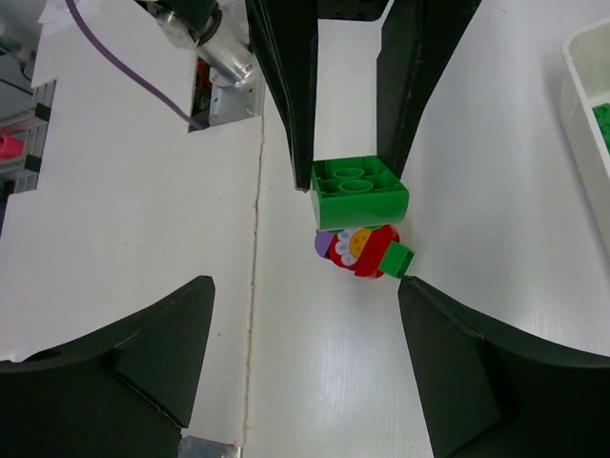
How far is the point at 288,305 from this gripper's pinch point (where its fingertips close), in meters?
0.294

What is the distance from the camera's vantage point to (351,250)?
38.1 centimetres

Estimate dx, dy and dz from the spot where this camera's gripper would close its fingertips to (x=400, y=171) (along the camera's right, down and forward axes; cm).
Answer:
(4.0, -4.7, 0.7)

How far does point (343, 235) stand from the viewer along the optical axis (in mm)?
388

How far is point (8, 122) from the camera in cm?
76.8

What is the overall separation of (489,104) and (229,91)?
1.129ft

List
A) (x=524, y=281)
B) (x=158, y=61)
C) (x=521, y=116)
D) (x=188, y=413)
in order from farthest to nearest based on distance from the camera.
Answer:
(x=158, y=61)
(x=521, y=116)
(x=524, y=281)
(x=188, y=413)

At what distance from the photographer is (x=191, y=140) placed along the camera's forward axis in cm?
55.3

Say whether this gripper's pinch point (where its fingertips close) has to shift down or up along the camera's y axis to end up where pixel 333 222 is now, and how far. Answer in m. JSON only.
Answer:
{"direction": "up", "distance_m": 0.025}

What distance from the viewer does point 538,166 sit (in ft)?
1.143

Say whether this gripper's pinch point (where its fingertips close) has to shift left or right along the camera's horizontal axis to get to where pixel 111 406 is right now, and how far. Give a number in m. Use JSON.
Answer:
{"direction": "left", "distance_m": 0.037}

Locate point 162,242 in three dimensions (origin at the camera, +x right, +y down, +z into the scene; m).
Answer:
(-0.215, 0.013, 0.537)

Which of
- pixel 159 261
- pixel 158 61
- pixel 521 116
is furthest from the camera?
pixel 158 61

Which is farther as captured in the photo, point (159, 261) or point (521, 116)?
point (159, 261)

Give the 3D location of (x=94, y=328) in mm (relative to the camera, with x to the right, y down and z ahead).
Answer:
(-329, 144, 563)

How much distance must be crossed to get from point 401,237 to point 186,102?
0.398 m

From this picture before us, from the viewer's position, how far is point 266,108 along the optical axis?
50.8 centimetres

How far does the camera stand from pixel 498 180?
0.361 metres

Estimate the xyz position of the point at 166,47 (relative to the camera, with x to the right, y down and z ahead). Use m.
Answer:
(-0.245, -0.313, 0.625)

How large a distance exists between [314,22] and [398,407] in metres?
0.349

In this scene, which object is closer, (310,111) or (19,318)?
(310,111)

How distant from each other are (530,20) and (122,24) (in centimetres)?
68.5

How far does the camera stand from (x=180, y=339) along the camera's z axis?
0.111 meters

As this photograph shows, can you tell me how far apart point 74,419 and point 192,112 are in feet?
1.853

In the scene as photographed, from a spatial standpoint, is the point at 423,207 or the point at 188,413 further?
the point at 423,207

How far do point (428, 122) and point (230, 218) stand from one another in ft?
0.881

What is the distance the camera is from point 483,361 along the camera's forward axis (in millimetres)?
80
